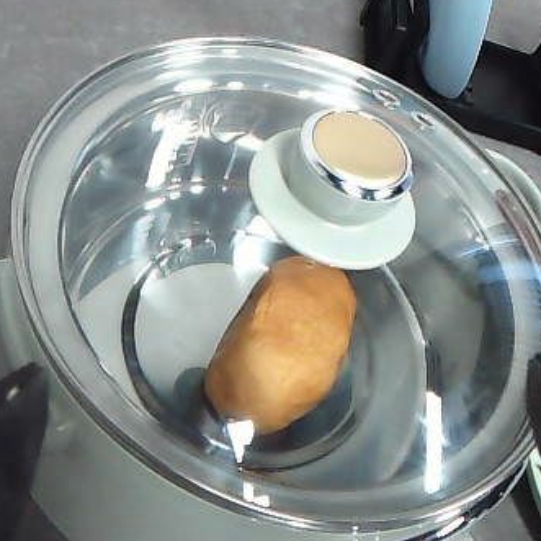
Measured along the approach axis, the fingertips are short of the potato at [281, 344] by 17.8 centimeters.
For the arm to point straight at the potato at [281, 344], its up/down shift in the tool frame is 10.2 centimeters down.
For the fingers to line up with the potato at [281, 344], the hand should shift 0.5 centimeters to the left.
